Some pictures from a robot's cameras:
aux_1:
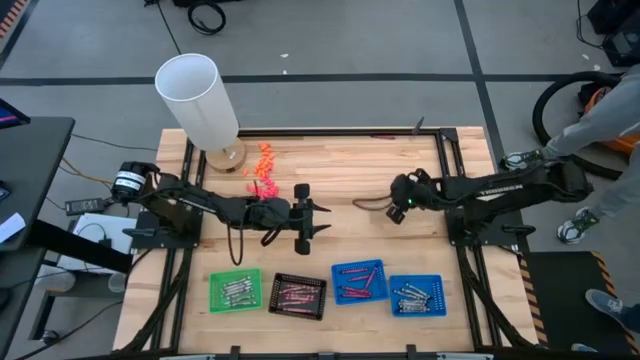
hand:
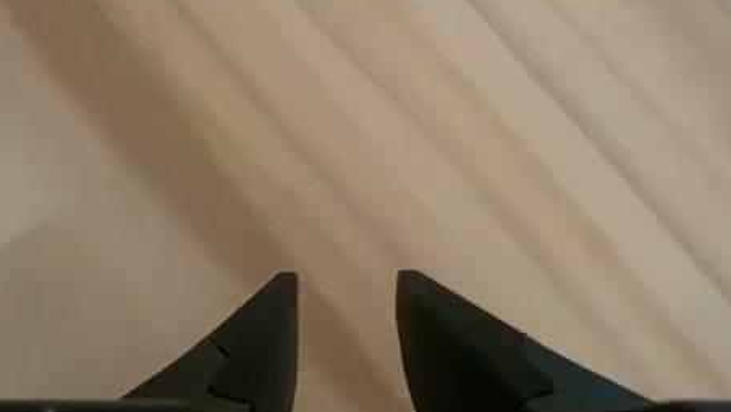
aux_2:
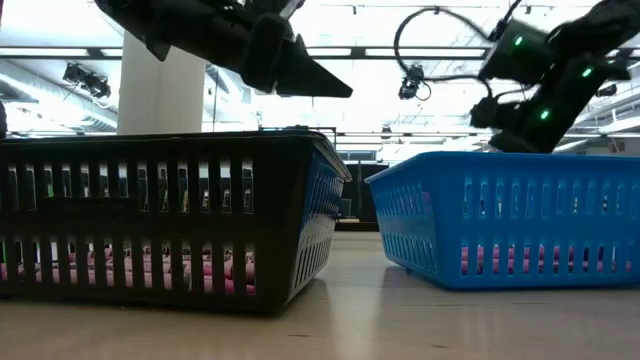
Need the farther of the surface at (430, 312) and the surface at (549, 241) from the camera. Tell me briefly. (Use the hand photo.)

The surface at (549, 241) lies farther out.

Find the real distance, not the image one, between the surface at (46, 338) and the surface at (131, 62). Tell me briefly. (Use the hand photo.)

They're about 9.2 cm apart.

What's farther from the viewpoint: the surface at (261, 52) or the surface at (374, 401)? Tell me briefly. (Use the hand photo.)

The surface at (261, 52) is further away.

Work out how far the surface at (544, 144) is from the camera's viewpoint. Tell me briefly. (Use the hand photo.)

The camera is 20.0 cm from the surface at (544, 144).

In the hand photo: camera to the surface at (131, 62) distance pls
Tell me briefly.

16.9 cm, roughly.

